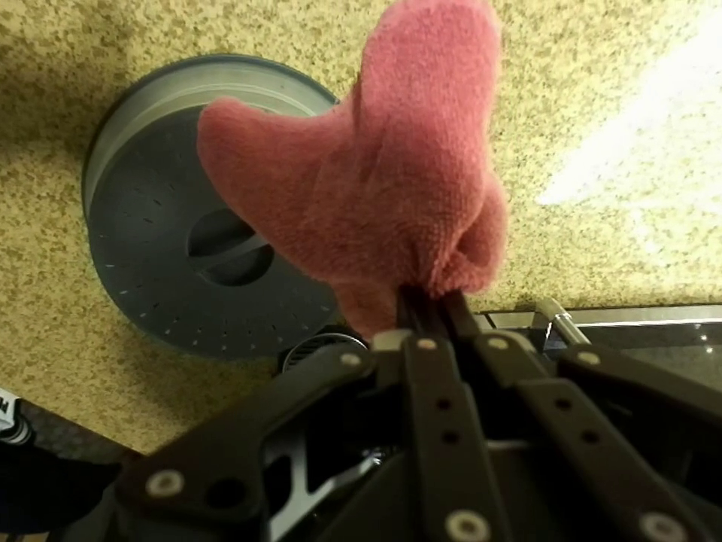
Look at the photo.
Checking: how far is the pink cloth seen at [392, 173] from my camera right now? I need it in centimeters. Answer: 15.5 cm
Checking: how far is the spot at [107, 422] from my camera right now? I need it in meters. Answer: 0.577 m
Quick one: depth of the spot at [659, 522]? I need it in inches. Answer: 2.8 in
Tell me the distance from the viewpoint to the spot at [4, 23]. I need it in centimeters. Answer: 40.3 cm
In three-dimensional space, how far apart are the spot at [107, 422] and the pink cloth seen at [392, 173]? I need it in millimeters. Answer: 540 mm
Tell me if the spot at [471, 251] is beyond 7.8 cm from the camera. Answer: yep
